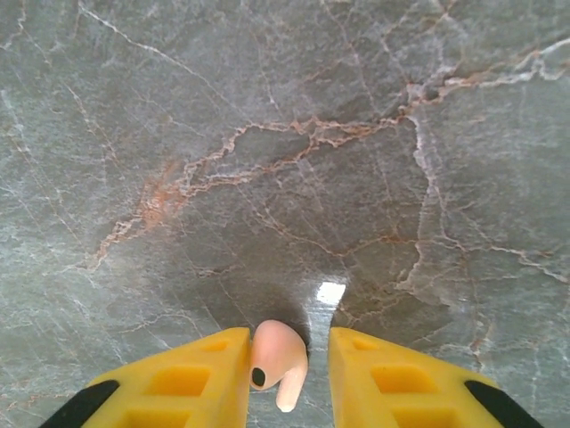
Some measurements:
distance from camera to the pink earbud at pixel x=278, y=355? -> 85mm
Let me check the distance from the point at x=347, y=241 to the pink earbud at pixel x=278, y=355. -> 33mm
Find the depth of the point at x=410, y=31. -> 61mm
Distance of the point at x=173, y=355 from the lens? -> 73mm
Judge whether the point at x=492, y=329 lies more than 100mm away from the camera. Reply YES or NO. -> NO
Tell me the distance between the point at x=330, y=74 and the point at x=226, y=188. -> 34mm
